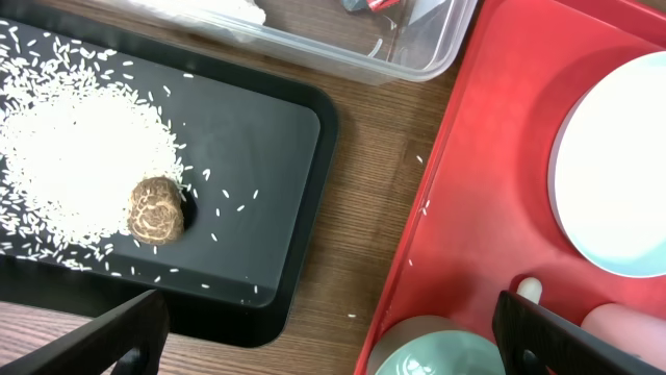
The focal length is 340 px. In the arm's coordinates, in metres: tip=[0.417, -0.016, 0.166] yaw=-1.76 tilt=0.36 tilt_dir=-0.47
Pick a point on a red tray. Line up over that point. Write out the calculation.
Red tray: at (484, 240)
Spot straight below the gripper: (309, 208)
Gap right in the picture ~ 0.149 m
Gap up in the picture ~ -0.030 m
Picture right, in the arm's axes = (cos(yaw), sin(yaw)) = (cos(-1.76), sin(-1.76)) = (-0.188, -0.982)
Picture up, in the arm's axes = (-sin(yaw), cos(yaw)) = (0.982, -0.188)
Move = gap right * picture right + gap up * picture up = 0.149 * (-0.188, -0.982) + (-0.030) * (0.982, -0.188) = (-0.057, -0.141) m
New position = tip + move = (0.417, -0.016) + (-0.057, -0.141) = (0.360, -0.157) m
Length of the move = sqrt((-0.057)**2 + (-0.141)**2) = 0.152 m
Lined up to begin with (within 0.02 m)? 0.152 >= 0.02, so no
